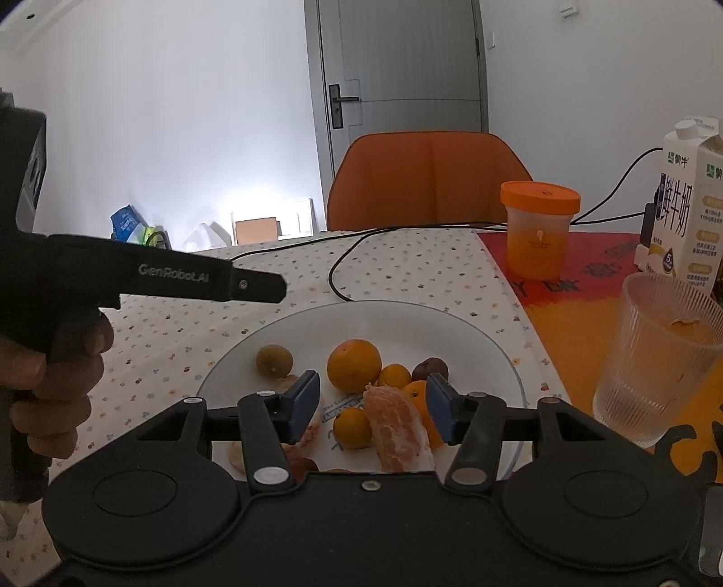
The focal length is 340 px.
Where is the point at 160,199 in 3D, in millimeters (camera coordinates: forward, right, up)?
(1638, -1238, 582)

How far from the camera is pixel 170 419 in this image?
74mm

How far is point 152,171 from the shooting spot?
5.088 feet

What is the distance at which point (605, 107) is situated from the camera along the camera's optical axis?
628mm

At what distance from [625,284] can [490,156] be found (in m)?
0.62

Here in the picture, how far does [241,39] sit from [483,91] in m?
1.27

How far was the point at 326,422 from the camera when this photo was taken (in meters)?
0.21

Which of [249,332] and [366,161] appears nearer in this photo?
[249,332]

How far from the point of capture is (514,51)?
40.07 inches

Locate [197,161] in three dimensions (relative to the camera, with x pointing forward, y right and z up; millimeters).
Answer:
(1557, -952, 747)

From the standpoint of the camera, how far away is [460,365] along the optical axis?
0.737ft

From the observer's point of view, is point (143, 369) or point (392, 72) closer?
point (143, 369)

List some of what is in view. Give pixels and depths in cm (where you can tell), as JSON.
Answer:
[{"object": "orange-lidded jar", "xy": [538, 230], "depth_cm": 34.2}, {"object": "milk carton", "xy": [692, 199]}, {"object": "dark plum", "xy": [430, 368]}, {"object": "white plate", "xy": [407, 321], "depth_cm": 26.6}, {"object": "ribbed glass", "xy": [655, 361]}, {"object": "brownish-yellow round fruit", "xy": [274, 360], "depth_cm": 23.2}]

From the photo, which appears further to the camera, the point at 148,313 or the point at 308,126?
the point at 308,126

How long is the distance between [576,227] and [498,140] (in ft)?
1.35

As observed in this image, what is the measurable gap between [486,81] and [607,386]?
171.7 centimetres

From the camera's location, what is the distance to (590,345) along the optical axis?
0.865 feet

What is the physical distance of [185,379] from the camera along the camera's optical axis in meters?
0.26
